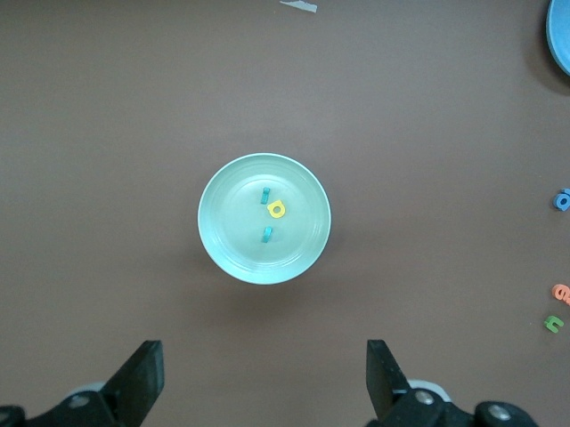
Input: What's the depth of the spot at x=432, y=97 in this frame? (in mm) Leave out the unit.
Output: 526
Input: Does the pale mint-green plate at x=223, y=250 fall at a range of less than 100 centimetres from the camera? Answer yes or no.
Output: Yes.
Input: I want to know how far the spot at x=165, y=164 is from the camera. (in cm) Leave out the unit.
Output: 52.4
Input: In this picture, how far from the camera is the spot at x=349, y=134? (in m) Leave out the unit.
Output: 0.529
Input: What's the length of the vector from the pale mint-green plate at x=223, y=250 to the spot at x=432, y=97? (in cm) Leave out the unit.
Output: 39.7
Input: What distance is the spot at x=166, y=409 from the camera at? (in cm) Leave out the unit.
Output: 57.3
